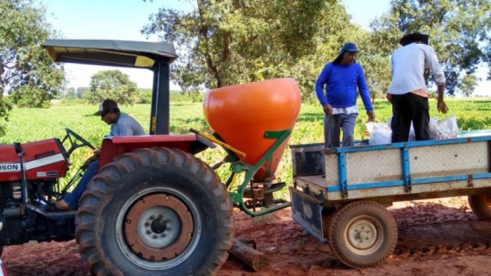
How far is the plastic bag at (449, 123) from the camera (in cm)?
562.5
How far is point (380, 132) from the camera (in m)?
5.957
